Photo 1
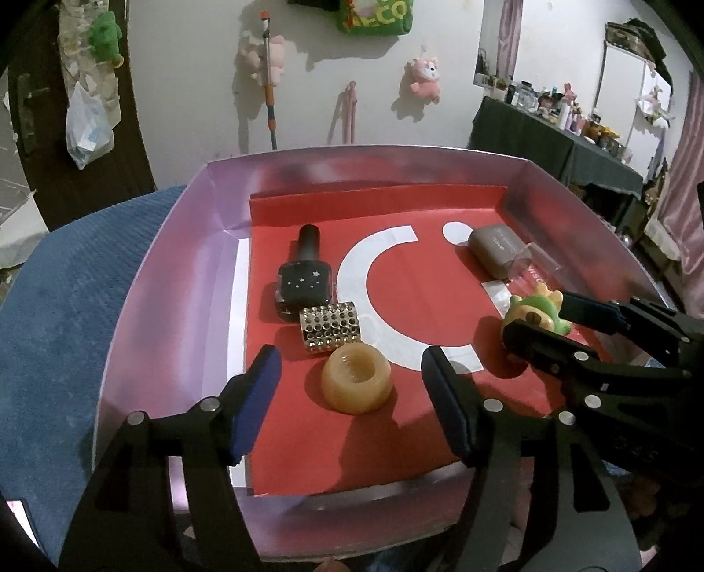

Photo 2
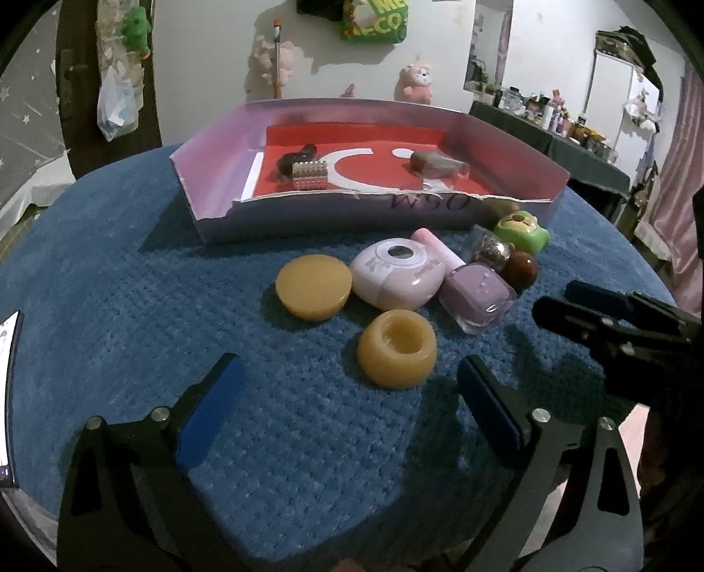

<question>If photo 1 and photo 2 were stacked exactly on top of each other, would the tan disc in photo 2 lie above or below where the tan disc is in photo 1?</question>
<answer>Above</answer>
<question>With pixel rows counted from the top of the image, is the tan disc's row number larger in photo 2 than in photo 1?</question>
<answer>No</answer>
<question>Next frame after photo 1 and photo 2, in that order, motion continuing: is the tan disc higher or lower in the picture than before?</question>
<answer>Higher</answer>
